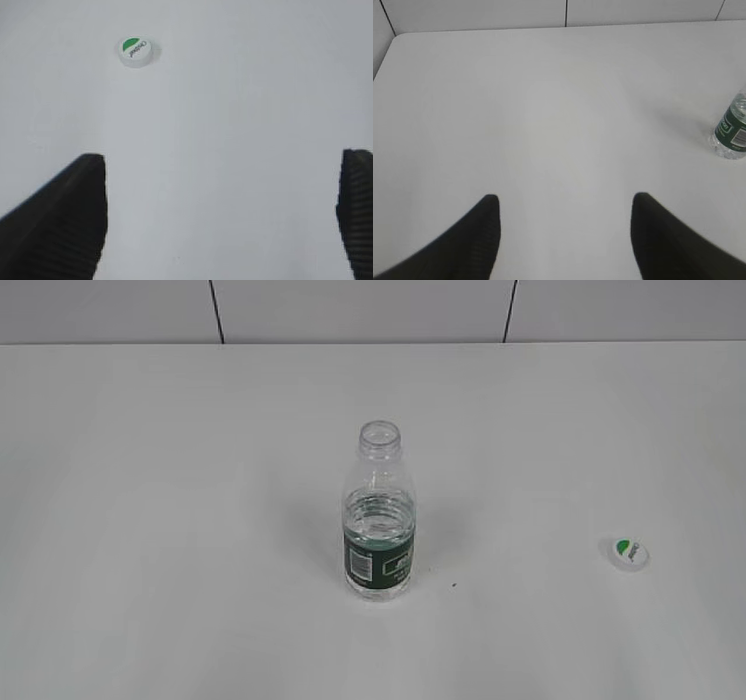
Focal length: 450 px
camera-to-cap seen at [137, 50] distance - 42.6 centimetres
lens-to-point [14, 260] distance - 7.8 centimetres
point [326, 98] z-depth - 41.3 centimetres
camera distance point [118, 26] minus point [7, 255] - 37.6 centimetres
